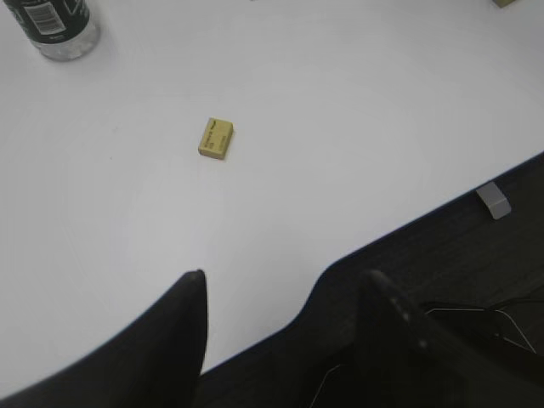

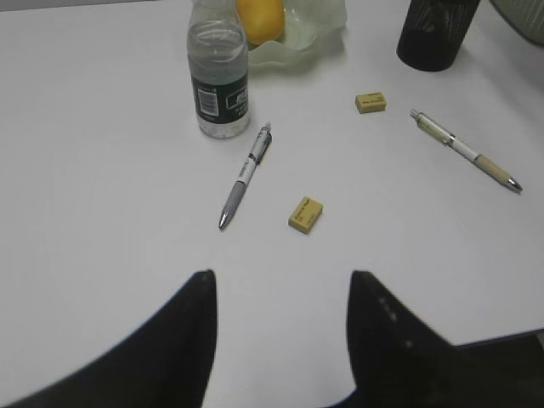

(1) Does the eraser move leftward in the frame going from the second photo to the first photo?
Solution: Yes.
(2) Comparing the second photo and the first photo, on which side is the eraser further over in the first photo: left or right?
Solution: Left.
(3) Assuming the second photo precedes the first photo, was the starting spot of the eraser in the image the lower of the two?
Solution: Yes.
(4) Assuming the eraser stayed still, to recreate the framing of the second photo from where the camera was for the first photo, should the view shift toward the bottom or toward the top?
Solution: Toward the top.
